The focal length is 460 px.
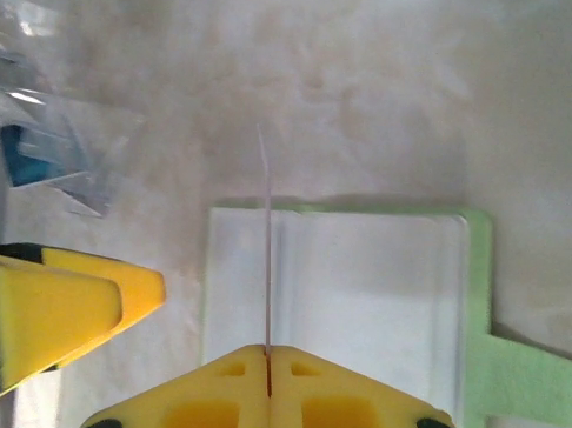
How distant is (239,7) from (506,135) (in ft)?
0.558

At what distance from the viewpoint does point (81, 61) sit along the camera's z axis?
432 millimetres

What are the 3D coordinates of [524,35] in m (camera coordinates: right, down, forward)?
(0.077, -0.058, 0.150)

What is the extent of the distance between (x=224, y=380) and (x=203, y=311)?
20.0 centimetres

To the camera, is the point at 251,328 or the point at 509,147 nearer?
the point at 509,147

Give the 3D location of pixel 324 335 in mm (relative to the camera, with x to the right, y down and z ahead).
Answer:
(16, 51, 198)

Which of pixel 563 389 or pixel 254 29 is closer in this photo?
pixel 563 389

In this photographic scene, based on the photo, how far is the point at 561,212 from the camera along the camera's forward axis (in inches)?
5.56

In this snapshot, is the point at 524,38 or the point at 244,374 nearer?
the point at 244,374

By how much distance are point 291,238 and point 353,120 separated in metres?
0.061

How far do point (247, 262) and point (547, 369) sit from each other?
141 millimetres

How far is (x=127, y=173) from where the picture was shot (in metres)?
0.350

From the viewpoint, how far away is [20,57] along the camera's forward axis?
0.316 m

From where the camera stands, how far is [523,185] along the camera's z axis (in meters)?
0.149

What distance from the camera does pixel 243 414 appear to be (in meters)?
0.067

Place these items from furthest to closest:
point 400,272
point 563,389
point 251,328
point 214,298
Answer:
point 214,298, point 251,328, point 400,272, point 563,389

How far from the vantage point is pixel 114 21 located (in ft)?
1.253

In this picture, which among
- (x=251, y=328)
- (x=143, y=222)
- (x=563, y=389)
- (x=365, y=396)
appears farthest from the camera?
(x=143, y=222)

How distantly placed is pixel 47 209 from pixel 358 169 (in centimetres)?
40.5

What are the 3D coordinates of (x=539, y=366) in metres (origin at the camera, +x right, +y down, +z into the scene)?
(0.076, 0.046, 0.144)

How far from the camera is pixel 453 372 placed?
0.523 ft

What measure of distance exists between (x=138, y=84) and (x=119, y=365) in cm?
21.3

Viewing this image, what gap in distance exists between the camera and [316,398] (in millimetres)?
72
